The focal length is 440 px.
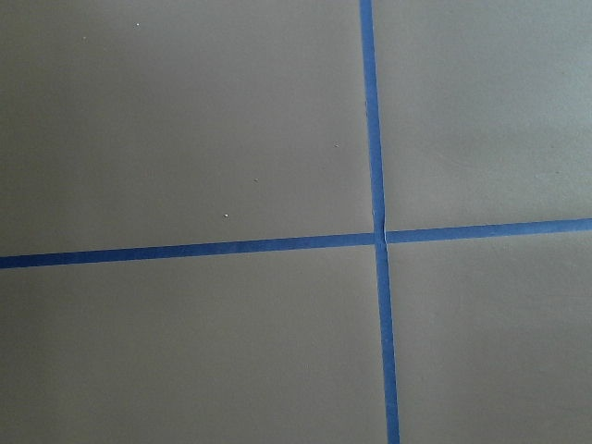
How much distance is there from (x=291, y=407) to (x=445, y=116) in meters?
0.273

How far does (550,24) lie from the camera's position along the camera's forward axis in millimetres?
358

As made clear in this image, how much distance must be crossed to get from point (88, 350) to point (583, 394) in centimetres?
41.3

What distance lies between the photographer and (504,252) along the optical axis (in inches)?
14.15

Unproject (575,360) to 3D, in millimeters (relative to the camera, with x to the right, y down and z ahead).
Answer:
(231, 107, 358)

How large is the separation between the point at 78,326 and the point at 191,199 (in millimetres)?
144

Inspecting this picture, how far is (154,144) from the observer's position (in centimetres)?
36.5

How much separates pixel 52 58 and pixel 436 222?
13.77 inches

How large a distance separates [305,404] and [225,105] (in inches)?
10.16

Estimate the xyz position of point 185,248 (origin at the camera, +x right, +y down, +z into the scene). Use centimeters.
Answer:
(-9.2, 1.5, 36.5)

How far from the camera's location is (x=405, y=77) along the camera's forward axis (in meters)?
0.360

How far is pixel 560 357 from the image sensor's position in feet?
1.177

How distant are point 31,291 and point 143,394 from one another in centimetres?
12.8

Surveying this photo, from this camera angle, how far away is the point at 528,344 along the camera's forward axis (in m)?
0.359

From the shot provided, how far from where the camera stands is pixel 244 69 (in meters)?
0.363

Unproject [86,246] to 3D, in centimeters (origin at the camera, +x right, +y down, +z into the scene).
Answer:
(-17.6, 1.4, 36.7)

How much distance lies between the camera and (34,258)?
1.206 ft

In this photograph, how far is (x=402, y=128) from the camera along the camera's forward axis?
0.361m
